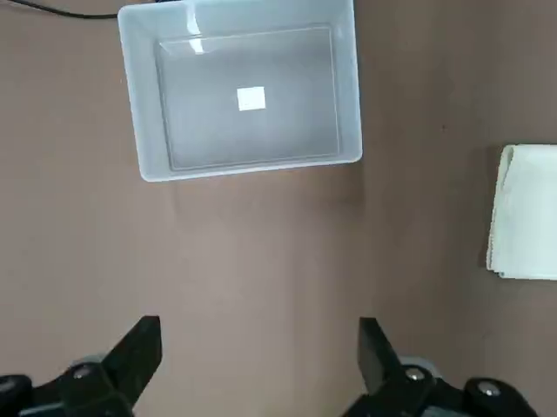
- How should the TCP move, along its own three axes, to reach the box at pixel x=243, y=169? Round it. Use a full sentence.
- The displacement from the fingertips to the box in the end-effector frame is 5 cm left, 7 cm up and 35 cm forward.
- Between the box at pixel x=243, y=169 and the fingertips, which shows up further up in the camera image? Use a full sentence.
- In the camera image, the box at pixel x=243, y=169 appears further up.
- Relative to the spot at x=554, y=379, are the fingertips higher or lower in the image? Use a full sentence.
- In the image, the fingertips appear higher than the spot at x=554, y=379.
